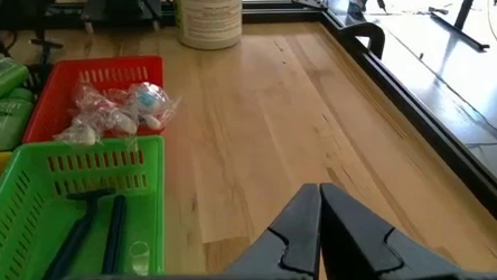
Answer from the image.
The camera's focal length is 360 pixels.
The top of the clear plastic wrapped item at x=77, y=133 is 8 centimetres above the work surface.
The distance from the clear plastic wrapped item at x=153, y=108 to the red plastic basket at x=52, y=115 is 13 centimetres.
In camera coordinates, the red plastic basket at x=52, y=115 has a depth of 34 centimetres.
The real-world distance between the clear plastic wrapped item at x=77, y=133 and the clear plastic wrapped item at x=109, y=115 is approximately 5 centimetres.
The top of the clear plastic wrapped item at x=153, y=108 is 10 centimetres above the work surface.
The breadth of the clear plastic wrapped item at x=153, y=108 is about 4 centimetres.
